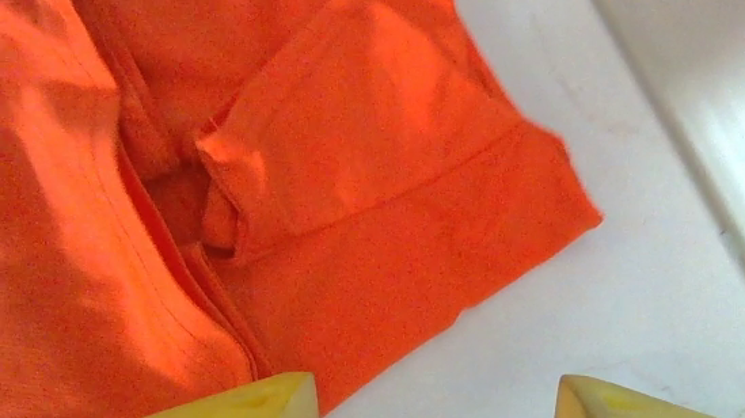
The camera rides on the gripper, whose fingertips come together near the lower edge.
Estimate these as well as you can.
Measured left/right from the fingertips, the sleeve folded inward at (339, 128) sits 51 mm left.
